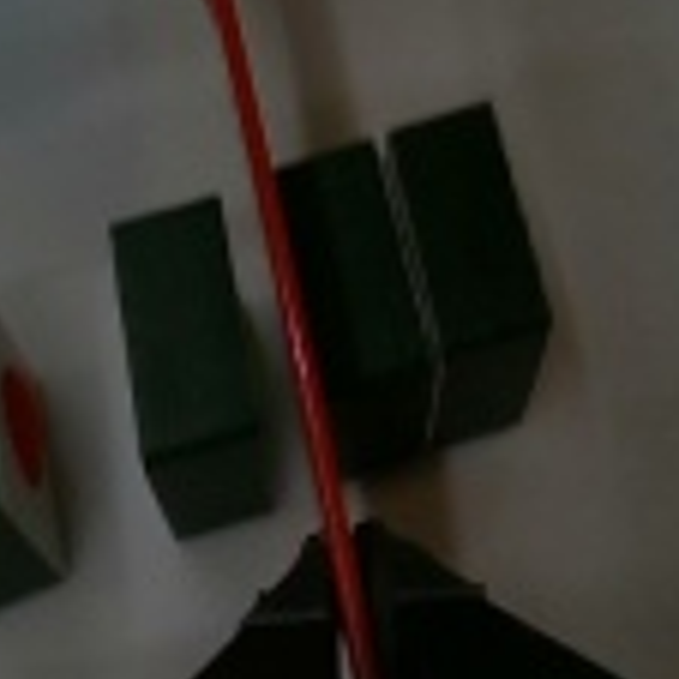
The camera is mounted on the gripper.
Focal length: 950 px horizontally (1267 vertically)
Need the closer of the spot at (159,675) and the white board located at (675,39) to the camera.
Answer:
spot at (159,675)
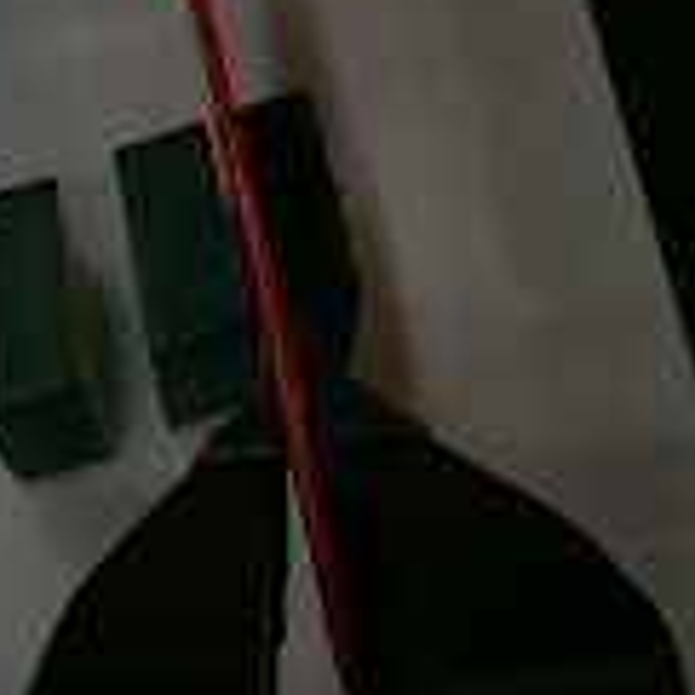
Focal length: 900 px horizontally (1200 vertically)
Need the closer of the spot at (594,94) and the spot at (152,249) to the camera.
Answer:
spot at (152,249)
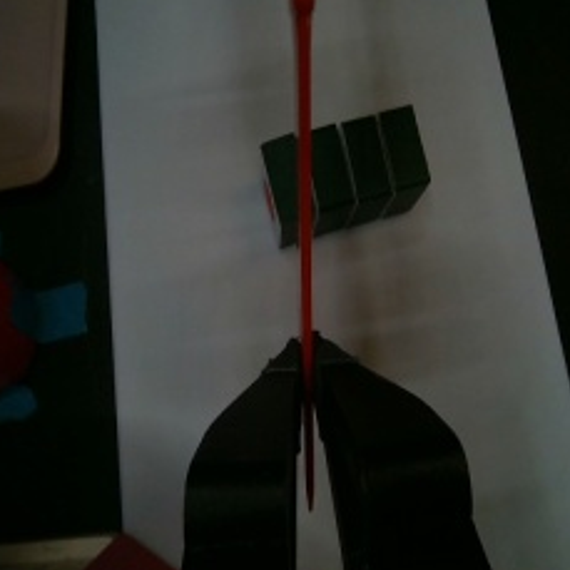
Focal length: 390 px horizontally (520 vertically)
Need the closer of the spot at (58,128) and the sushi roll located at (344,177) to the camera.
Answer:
sushi roll located at (344,177)
